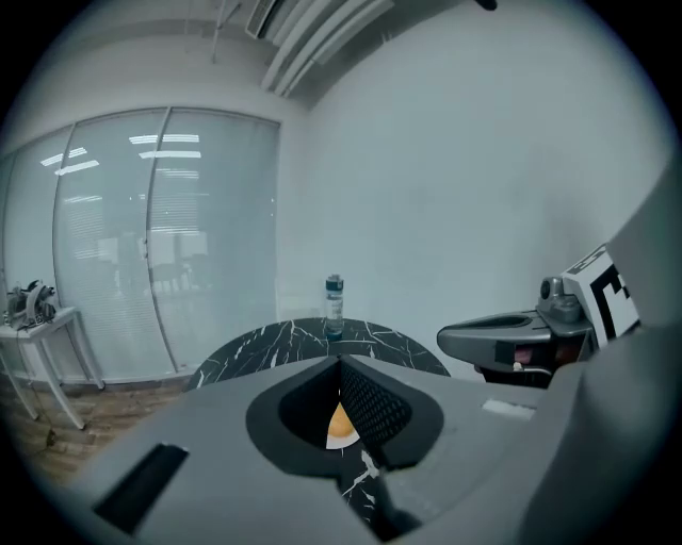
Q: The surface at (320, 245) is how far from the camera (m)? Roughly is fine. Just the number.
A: 1.26
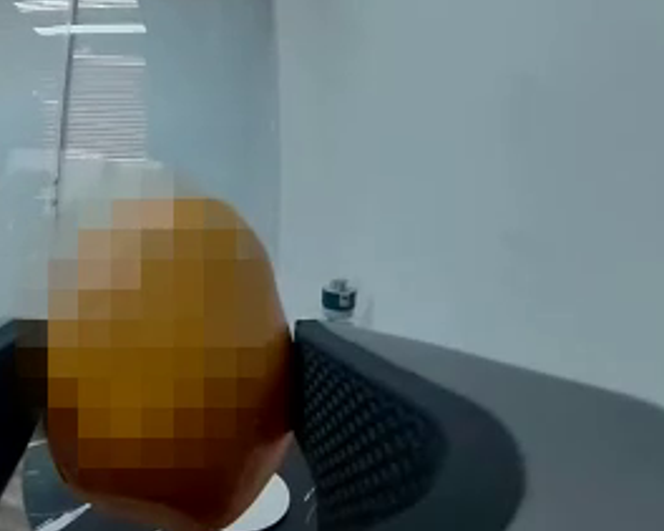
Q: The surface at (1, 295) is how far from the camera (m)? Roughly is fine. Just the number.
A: 1.48
